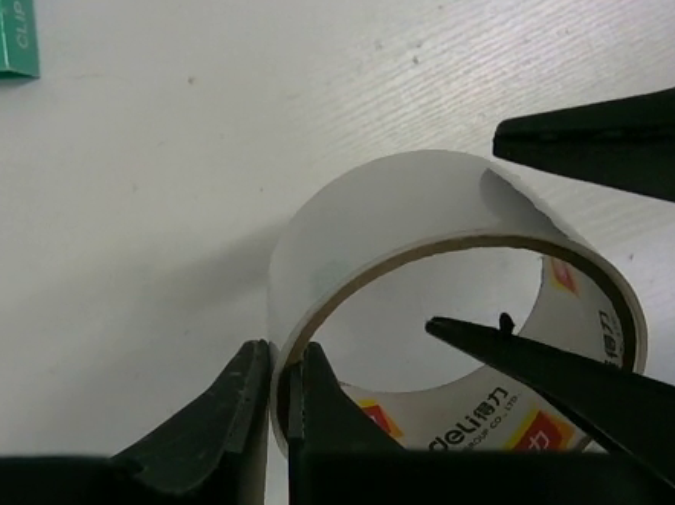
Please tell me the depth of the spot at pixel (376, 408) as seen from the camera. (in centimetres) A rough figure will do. 19
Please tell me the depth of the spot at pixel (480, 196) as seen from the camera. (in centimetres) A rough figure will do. 12
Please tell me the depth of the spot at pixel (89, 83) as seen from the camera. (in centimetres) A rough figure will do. 27
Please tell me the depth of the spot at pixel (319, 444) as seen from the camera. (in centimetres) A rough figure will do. 8
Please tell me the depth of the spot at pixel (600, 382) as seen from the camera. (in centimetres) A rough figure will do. 10
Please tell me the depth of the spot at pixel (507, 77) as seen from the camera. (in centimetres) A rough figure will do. 28
